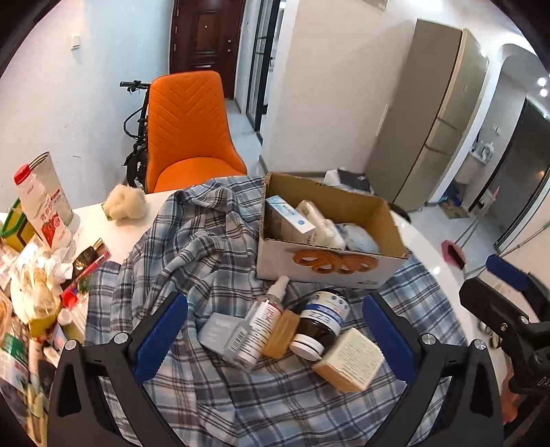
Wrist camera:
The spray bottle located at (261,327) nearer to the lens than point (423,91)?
Yes
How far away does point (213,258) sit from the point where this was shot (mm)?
Depth: 316 mm.
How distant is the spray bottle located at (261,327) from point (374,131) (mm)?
The distance is about 1898 mm.
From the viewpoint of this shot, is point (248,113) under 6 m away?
Yes
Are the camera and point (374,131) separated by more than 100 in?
No
